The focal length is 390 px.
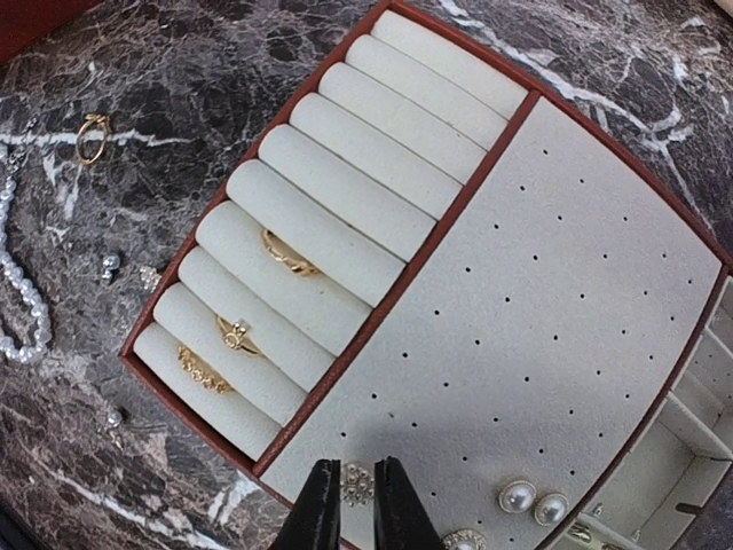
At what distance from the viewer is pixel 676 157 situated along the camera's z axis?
0.12 meters

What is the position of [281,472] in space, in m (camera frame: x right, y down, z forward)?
(-0.022, 0.059, 0.106)

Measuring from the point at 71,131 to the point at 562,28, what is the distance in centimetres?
23.1

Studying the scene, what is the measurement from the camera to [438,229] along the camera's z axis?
107mm

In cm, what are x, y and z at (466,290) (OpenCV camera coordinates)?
(3.0, 0.4, 10.4)

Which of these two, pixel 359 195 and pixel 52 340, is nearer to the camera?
pixel 359 195

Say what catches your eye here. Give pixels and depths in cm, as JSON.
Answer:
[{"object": "counter", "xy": [184, 59], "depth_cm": 14.4}, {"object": "slotted tray", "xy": [378, 258], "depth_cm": 10.6}]

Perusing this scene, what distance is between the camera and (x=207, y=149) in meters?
0.14

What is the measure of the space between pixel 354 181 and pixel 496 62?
0.198 ft

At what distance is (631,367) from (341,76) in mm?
127

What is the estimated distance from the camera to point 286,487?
0.11 m

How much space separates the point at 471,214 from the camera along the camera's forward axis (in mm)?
105

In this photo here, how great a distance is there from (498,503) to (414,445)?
0.03m

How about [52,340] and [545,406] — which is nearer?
[545,406]

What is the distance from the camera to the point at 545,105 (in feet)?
0.34

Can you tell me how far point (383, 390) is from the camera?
10.5 cm

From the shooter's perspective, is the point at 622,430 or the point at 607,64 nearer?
the point at 622,430

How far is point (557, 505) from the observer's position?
0.310 ft
